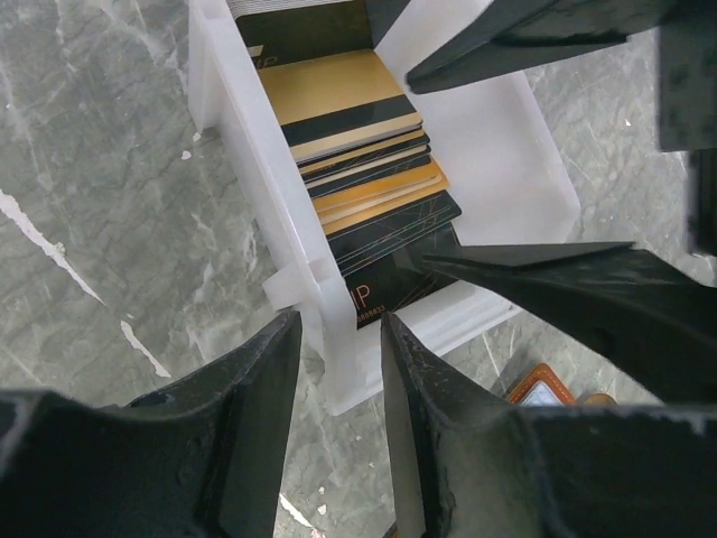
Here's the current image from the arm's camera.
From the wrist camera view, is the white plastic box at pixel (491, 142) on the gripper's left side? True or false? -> False
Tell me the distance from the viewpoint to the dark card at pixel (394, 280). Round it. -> 22 cm
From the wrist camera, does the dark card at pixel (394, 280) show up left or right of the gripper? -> Right
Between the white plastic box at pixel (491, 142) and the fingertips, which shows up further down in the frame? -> The fingertips
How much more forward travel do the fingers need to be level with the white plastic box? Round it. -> 9 cm
